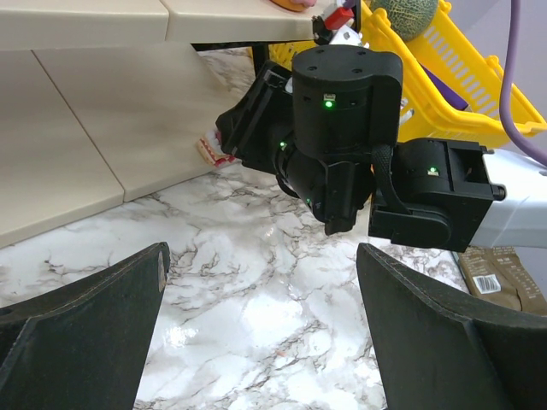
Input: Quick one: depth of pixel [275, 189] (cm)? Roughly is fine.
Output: ~51 cm.
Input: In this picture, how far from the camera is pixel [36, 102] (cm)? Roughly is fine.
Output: ~36 cm.
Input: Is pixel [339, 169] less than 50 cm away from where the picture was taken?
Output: Yes.
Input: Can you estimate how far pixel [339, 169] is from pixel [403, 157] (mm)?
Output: ~57 mm.
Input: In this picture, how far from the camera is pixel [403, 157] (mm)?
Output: ~255 mm.
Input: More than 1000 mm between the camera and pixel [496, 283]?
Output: No.
